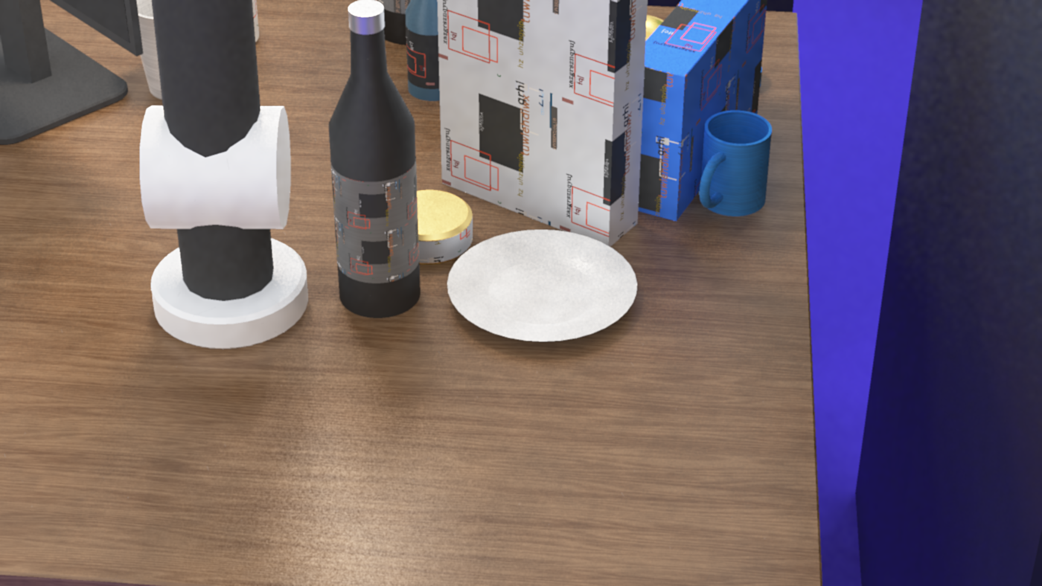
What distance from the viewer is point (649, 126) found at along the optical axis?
1.92 metres

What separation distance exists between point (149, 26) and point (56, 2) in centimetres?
11.0

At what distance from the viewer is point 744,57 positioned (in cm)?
202.9

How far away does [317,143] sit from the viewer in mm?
2080

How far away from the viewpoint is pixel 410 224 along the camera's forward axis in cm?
179.5

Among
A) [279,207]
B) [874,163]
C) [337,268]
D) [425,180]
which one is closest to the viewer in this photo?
[279,207]

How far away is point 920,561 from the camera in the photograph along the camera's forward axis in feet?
6.75

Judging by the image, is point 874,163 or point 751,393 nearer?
point 751,393

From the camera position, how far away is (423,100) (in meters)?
2.15

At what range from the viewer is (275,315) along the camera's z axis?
5.883 feet

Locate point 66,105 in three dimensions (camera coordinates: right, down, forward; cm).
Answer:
(-48.4, -19.9, 212.0)

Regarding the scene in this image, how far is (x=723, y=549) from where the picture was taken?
5.213ft

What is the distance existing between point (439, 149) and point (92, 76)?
0.41 meters

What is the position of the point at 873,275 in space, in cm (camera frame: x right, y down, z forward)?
(56.1, -2.8, 316.9)

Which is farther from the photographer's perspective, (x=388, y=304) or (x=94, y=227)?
(x=94, y=227)

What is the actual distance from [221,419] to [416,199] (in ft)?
0.87

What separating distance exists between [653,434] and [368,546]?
0.27m

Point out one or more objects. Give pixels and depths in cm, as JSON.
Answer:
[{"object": "plate", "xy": [542, 285], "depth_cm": 187.1}, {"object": "mug", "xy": [735, 163], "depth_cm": 193.5}]
